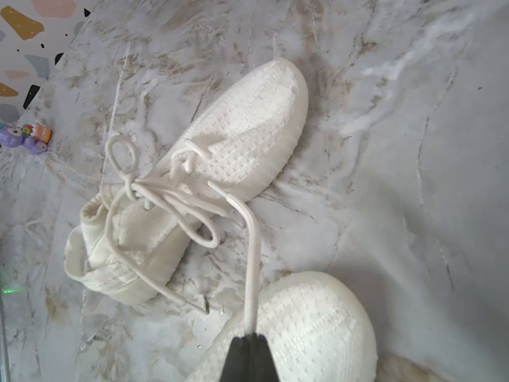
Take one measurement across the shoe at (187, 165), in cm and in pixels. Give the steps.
Real size ≈ 19.7 cm
Edge pixels: (104, 292), (248, 73)
Size in pixels = √((248 - 104)² + (292 - 73)²) = 262 px
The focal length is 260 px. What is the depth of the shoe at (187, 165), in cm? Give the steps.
Depth = focal length · real size / size in pixels = 260 · 19.7 / 262 = 19.5 cm
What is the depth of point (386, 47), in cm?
19.1
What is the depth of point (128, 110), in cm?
32.2
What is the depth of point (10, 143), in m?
0.369
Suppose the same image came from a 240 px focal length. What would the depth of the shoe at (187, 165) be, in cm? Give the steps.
Depth = focal length · real size / size in pixels = 240 · 19.7 / 262 = 18.0 cm
